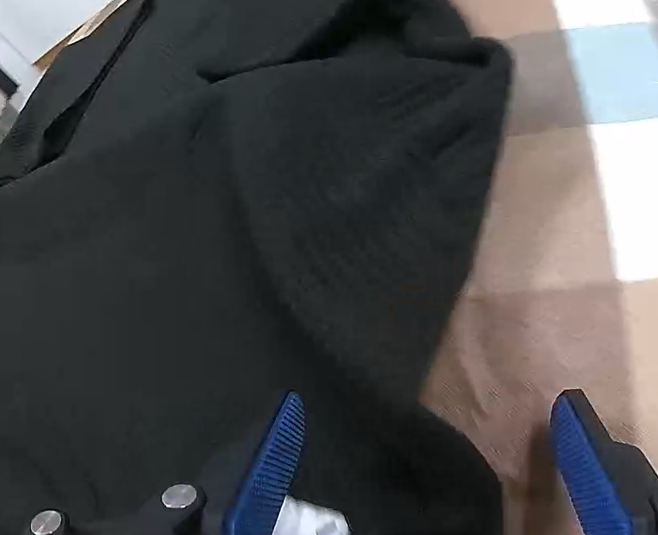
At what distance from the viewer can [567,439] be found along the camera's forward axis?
94mm

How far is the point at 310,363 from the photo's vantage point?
0.15 m

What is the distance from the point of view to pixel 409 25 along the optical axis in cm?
20.0

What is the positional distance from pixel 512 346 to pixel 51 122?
1.365 feet

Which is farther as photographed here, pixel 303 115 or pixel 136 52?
pixel 136 52

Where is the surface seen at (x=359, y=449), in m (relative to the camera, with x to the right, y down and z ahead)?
(0.008, 0.053, 0.135)

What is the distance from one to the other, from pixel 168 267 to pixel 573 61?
19.2 centimetres

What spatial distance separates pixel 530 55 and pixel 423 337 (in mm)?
135

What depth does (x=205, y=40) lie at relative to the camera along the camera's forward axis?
30.7 cm

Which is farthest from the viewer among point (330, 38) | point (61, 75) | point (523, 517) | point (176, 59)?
point (61, 75)

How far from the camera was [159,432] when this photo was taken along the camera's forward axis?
0.17 meters

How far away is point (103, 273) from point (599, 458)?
0.22 meters

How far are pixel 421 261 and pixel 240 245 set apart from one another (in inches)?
2.73

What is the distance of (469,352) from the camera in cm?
14.2

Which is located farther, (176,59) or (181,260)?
(176,59)

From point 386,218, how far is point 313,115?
0.05 m

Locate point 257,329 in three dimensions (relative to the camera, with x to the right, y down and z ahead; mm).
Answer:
(-25, 21, 167)

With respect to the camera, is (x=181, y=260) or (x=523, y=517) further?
(x=181, y=260)

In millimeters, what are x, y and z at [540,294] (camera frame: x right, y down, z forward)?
(64, 8, 139)

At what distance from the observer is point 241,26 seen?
0.933ft

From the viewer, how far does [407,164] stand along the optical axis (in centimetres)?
16.6

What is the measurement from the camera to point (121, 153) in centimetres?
24.0

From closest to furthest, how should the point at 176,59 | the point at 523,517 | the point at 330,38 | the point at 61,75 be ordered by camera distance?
1. the point at 523,517
2. the point at 330,38
3. the point at 176,59
4. the point at 61,75
